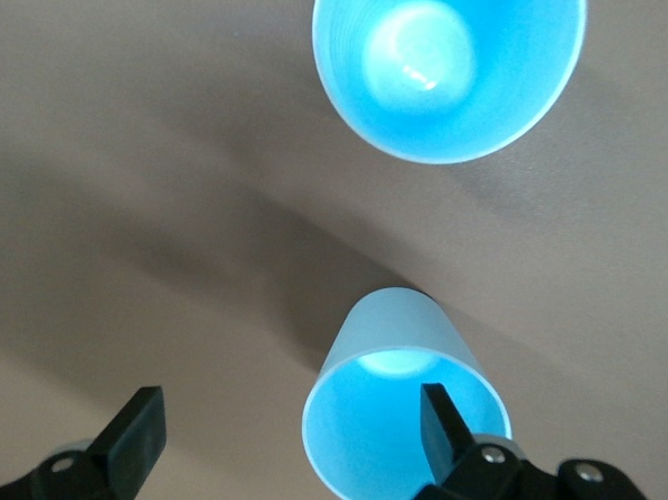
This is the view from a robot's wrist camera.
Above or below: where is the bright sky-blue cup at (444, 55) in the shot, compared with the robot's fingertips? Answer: Above.
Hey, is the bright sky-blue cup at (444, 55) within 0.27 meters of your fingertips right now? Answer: Yep.
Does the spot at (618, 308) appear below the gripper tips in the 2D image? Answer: Nope.
